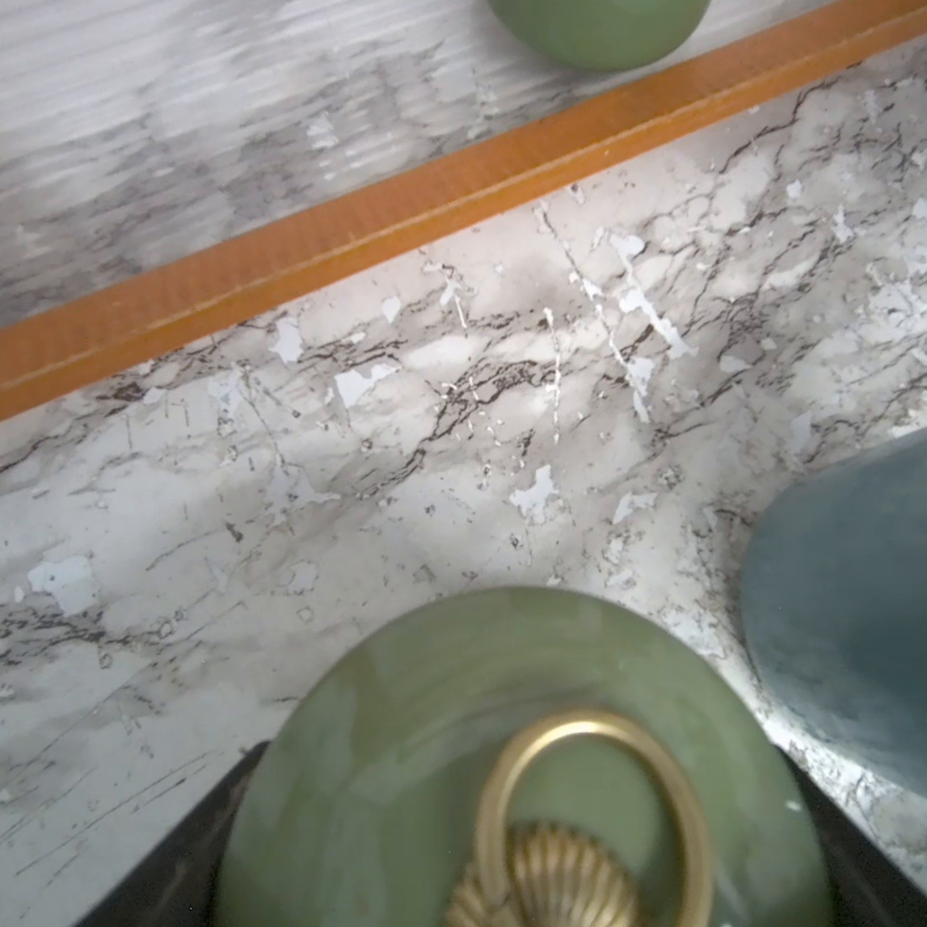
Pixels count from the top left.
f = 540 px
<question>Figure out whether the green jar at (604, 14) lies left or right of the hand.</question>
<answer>right</answer>
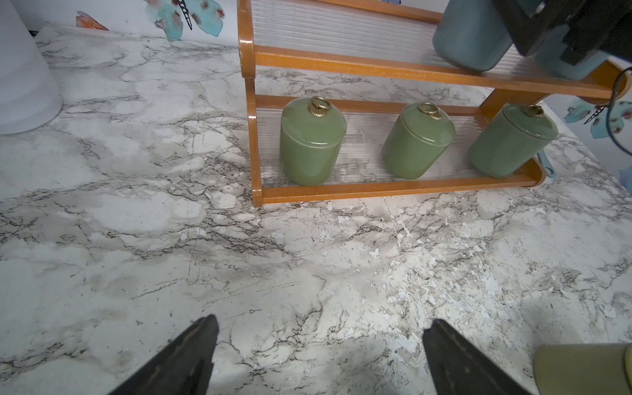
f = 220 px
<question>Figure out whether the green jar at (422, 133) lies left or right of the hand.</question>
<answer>right</answer>
